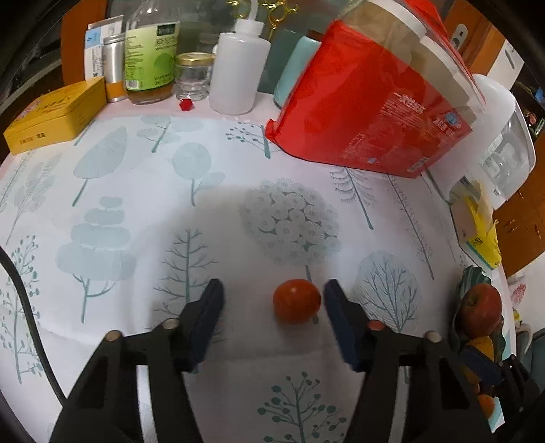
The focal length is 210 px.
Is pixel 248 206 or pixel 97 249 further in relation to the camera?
pixel 248 206

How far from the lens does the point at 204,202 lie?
6.16 inches

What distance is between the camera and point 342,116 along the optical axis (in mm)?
159

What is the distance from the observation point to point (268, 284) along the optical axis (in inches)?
5.39

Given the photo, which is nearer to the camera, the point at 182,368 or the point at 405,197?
the point at 182,368

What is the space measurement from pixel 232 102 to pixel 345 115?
0.14 metres

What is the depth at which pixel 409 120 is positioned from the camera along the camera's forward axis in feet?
0.53

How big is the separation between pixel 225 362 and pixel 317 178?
0.18 m

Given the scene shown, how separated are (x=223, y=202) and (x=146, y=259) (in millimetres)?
73

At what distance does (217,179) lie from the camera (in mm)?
172

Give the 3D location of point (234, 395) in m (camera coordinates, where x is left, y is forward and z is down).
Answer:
(0.021, 0.094, 0.095)

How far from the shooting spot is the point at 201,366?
0.10 m

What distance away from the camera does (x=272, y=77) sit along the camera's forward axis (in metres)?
0.30

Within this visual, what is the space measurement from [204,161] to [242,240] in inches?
3.43

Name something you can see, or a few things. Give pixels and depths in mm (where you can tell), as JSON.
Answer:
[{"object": "bench", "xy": [136, 211], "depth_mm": 135}, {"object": "small tomato", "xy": [296, 301], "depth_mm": 113}, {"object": "dark green plate", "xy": [472, 274]}, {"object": "green-label bottle", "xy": [152, 58]}, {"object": "yellow box", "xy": [55, 118]}, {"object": "apple", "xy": [480, 308]}]

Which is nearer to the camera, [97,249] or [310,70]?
[97,249]

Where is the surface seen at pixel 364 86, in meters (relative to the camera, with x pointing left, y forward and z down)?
(-0.074, 0.126, -0.116)

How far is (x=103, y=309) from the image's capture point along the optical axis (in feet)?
0.31
